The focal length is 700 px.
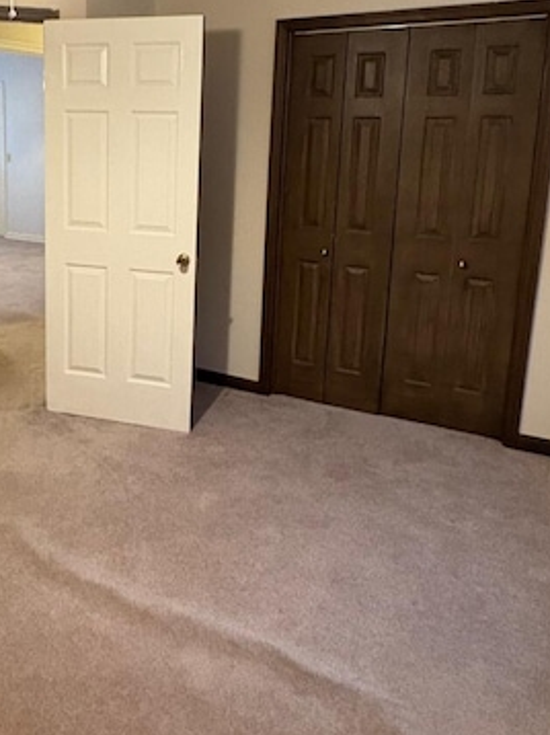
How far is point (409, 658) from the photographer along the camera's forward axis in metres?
2.26

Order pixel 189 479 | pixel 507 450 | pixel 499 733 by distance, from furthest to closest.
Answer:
pixel 507 450 → pixel 189 479 → pixel 499 733

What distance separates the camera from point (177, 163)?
313 centimetres

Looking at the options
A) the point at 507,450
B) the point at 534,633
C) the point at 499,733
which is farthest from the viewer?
the point at 507,450

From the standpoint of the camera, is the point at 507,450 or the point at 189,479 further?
the point at 507,450

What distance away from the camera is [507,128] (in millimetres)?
3294

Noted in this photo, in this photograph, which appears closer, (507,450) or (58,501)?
(58,501)

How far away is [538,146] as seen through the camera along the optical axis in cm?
323

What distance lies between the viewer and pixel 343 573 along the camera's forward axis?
2.60 metres

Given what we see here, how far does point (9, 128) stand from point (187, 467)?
6.60 m

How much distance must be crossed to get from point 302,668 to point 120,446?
147cm

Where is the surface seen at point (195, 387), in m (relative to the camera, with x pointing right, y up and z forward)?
(-0.50, -0.08, 4.17)

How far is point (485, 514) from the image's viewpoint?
3085mm

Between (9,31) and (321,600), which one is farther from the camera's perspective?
(9,31)

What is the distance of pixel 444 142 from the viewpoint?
3410 millimetres

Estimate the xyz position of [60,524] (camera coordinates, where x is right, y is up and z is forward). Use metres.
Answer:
(-0.83, -0.57, 2.66)

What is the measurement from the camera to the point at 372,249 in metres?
3.68

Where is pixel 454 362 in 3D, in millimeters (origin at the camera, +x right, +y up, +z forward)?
(836, 75, 3705)

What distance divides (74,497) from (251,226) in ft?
5.91

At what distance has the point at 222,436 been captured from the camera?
353cm

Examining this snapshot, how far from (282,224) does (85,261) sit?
3.62ft

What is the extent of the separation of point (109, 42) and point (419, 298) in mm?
1973

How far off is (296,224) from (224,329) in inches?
29.9
